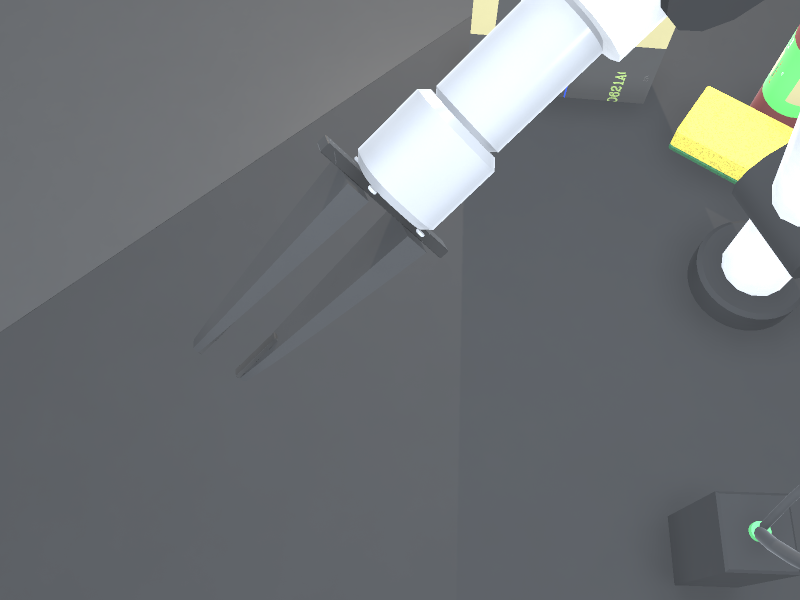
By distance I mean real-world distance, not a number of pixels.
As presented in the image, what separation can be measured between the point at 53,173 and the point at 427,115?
4.532ft

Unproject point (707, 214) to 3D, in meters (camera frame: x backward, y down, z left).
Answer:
(-0.790, -0.086, -0.308)

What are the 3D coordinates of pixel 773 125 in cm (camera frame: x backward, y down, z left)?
(-79.4, -17.6, -37.6)

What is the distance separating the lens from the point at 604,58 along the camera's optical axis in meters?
0.790

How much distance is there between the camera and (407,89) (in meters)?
0.860

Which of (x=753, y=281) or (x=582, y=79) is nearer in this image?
(x=753, y=281)

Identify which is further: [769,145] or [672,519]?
[769,145]

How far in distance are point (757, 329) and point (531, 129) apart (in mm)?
302

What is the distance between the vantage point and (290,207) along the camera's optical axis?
2.630 ft

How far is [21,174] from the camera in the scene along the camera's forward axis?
1542 mm

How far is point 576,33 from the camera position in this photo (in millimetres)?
346

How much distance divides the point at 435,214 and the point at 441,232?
414 millimetres

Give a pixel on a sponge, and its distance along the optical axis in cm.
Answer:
(727, 135), 79.0 cm

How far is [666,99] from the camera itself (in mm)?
849

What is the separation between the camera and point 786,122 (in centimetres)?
79.6

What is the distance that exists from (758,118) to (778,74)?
0.047 m

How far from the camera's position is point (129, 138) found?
157.3 centimetres
